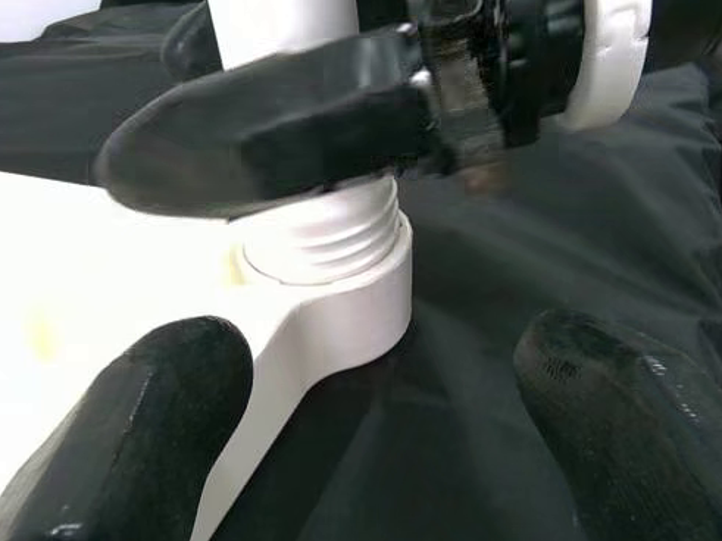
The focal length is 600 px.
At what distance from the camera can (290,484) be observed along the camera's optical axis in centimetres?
17.9

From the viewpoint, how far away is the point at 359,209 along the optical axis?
176mm

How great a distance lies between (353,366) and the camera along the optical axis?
206 millimetres

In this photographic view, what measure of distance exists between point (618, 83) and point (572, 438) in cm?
7.4

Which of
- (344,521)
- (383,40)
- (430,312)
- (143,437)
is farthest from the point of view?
(430,312)

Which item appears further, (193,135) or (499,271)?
(499,271)

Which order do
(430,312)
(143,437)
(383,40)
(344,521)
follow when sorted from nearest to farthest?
(143,437) → (383,40) → (344,521) → (430,312)

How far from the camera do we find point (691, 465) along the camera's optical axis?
0.062m

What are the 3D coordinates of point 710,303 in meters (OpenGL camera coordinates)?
(0.133, -0.013, -0.233)

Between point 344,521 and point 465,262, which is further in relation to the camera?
point 465,262

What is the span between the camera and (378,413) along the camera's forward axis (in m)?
0.197

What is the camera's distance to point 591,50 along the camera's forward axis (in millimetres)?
118

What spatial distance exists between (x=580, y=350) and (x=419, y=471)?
107 mm

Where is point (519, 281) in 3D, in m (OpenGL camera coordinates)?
(0.063, -0.005, -0.243)

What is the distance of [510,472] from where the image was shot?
0.174m

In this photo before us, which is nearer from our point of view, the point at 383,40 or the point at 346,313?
the point at 383,40

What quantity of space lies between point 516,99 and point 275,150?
49 mm

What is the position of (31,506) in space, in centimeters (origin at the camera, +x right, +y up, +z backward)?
(-3.2, -2.3, -5.5)

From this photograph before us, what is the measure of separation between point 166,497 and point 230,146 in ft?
0.215

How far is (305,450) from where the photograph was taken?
0.617 feet

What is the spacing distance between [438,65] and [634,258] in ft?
0.574

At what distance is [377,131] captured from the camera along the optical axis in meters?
0.113

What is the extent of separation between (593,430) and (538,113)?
72 mm
